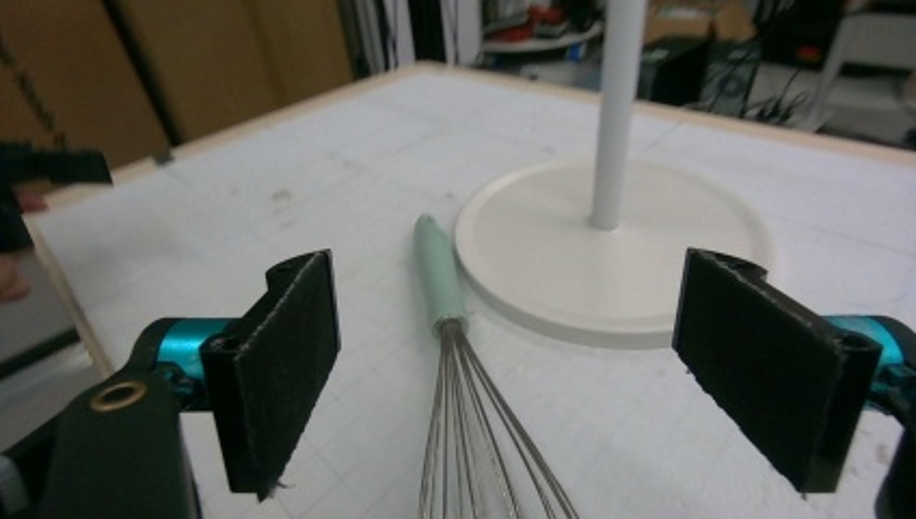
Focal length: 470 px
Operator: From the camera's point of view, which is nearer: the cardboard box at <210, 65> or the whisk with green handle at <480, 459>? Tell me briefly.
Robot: The nearer one is the whisk with green handle.
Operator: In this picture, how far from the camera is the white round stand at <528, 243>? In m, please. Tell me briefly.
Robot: Around 0.314 m.
